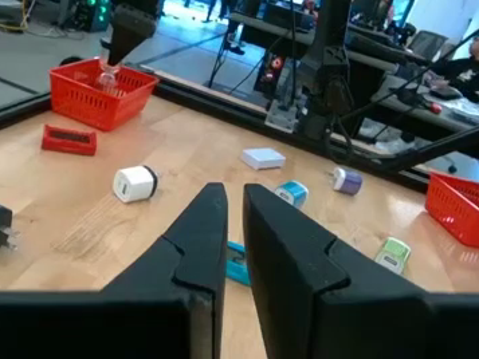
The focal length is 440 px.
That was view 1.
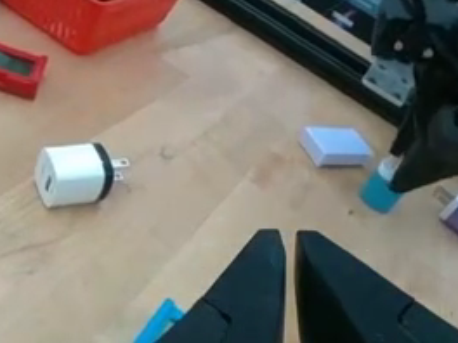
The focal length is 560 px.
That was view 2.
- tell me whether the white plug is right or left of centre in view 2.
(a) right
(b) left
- (b) left
